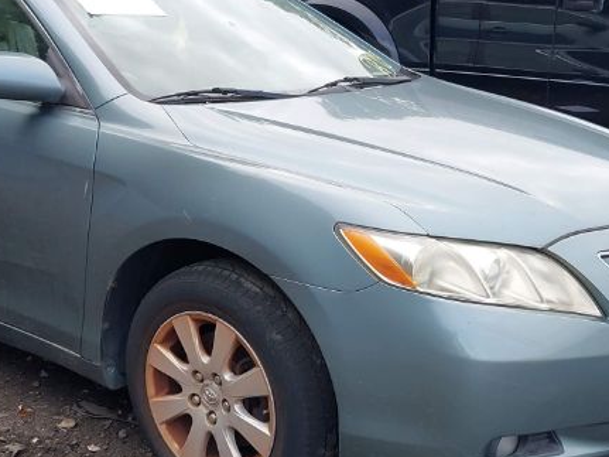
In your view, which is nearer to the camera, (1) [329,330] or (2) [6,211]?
(1) [329,330]

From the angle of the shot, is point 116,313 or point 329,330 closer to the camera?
point 329,330

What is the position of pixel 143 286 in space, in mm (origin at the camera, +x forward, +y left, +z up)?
(3158, 481, -173)

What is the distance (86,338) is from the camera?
10.5 ft

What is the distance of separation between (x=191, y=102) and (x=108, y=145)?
0.30m

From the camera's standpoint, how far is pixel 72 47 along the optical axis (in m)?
3.29

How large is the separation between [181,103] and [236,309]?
2.46 feet

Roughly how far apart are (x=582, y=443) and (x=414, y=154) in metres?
0.88

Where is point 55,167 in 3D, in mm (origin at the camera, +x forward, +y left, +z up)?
(3203, 759, 185)

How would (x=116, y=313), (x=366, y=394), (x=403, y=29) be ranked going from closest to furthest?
(x=366, y=394) < (x=116, y=313) < (x=403, y=29)

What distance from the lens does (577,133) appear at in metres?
3.60

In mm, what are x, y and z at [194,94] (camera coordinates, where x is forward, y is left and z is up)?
(3300, 344, 418)

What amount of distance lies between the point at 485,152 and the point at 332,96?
2.13 ft

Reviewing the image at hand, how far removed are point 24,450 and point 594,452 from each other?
1.69 meters

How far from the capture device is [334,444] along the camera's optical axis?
279cm

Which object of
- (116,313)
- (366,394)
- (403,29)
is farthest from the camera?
(403,29)

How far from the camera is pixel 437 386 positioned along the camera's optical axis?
2575 millimetres

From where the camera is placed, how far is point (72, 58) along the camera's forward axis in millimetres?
3276

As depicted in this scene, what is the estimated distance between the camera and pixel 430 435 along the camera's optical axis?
2626 mm

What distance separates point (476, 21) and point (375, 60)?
230 cm

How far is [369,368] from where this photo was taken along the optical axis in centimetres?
262

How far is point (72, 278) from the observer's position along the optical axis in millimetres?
3193

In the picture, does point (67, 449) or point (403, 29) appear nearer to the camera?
point (67, 449)
